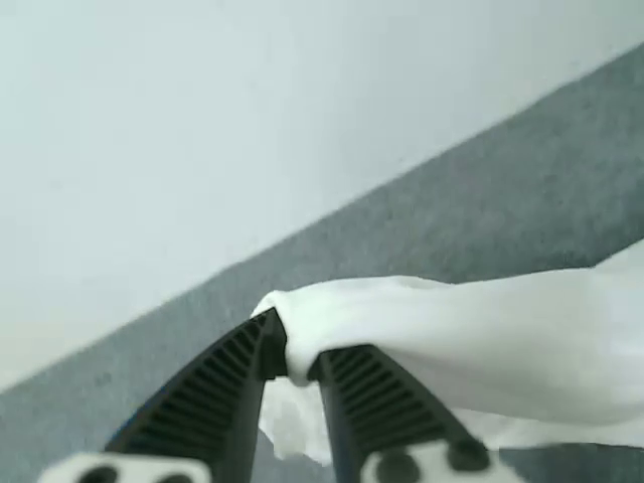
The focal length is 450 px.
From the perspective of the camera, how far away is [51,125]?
38.9cm

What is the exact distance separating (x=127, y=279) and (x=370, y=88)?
1.126 feet

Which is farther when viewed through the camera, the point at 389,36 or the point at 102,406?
the point at 102,406

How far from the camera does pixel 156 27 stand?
1.195 ft

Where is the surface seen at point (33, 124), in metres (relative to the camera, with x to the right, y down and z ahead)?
(-0.242, -0.100, 0.384)

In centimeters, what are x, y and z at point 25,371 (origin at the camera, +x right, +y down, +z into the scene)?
(-37.8, 16.6, 58.4)

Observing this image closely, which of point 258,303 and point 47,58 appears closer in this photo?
point 47,58

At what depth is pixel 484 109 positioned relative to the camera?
49.7 centimetres

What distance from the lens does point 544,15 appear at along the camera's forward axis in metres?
0.443

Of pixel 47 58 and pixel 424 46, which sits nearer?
pixel 47 58

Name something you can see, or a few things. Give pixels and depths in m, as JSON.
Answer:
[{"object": "pale wall", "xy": [201, 121], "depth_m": 0.422}]

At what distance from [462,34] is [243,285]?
1.140ft

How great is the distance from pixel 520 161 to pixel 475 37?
0.134 metres

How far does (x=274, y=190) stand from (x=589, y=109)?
34.6 centimetres

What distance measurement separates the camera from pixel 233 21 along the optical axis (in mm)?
378

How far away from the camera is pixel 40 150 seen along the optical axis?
1.314 ft

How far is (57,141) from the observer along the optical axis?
1.310ft

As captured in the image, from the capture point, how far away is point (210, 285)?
0.547 metres
